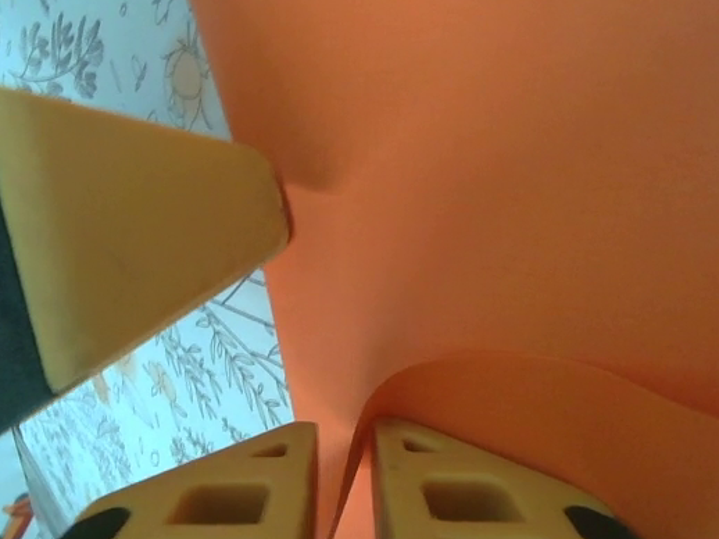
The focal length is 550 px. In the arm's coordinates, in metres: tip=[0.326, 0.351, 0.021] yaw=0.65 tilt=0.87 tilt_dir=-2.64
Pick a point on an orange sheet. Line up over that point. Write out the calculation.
Orange sheet: pixel (518, 117)
Going straight down, the gripper lands at: (357, 440)
Error right in the image ≈ 0.023 m
Error up in the image ≈ 0.057 m
Image right, in the arm's axes = (cos(yaw), sin(yaw)) = (cos(0.65), sin(0.65)) = (0.796, 0.605)
Image up, in the arm's axes = (-sin(yaw), cos(yaw)) = (-0.605, 0.796)
Move = error right · image right + error up · image up = 0.023 · (0.796, 0.605) + 0.057 · (-0.605, 0.796) = (-0.016, 0.059) m
New position = tip + move = (0.326, 0.351) + (-0.016, 0.059) = (0.310, 0.410) m
Distance to move = √((-0.016)² + 0.059²) = 0.061 m
Lined up before the move (within 0.02 m)? 0.061 ≥ 0.02, so no
